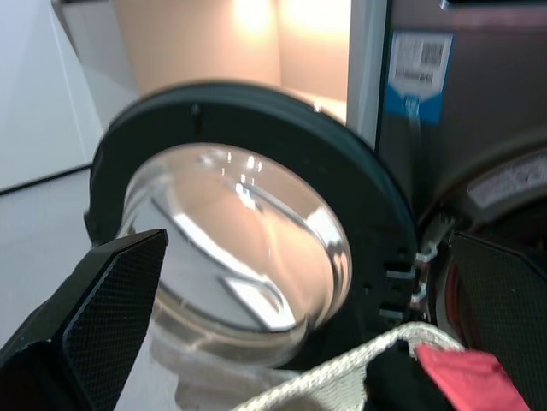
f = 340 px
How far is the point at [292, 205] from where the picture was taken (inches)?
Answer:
Roughly 12.5 in
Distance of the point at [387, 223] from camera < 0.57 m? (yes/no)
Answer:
Yes
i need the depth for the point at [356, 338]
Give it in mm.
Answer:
Roughly 401 mm
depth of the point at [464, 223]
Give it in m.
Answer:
Roughly 0.322 m
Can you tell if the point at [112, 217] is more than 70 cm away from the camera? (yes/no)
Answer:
No
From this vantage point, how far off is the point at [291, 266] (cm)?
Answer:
Roughly 35.3 cm
